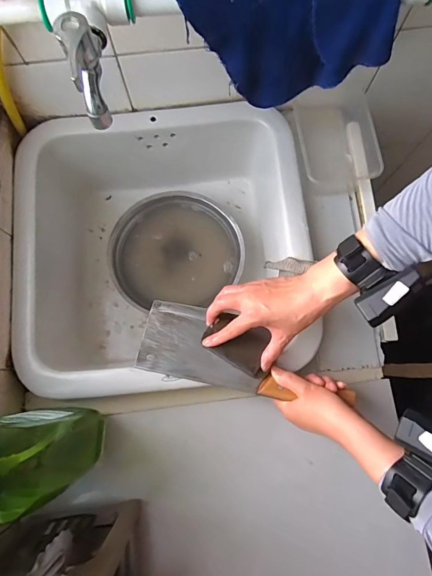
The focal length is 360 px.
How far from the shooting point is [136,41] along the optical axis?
479mm

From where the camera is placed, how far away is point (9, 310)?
0.511m

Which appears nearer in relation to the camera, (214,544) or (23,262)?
(214,544)

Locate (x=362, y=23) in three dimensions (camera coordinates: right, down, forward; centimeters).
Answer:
(15.8, -28.6, 38.5)

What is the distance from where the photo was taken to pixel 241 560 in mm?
486

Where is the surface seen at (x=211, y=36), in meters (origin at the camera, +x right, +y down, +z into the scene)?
(-0.005, -0.274, 0.392)

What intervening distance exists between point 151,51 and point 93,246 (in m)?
0.363

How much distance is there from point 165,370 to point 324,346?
9.70 inches

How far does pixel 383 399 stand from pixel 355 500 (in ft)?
0.477

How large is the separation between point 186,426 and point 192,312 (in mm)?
168

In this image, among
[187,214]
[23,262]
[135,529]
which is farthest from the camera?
[187,214]

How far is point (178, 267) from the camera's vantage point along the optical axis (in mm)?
675

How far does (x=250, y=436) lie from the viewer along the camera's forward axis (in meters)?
0.529

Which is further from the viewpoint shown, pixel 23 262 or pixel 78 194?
pixel 78 194

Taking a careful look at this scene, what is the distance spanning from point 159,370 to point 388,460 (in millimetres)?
296

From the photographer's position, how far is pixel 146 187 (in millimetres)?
739

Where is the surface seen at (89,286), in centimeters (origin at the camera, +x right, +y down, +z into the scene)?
(-24.1, -0.3, 69.0)

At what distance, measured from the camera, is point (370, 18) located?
0.381 meters

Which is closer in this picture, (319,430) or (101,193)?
(319,430)

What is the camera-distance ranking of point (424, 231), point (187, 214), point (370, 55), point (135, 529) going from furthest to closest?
point (187, 214)
point (135, 529)
point (370, 55)
point (424, 231)

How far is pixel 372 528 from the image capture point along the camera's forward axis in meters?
0.489

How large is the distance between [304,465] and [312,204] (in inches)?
16.27

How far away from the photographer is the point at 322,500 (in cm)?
50.3
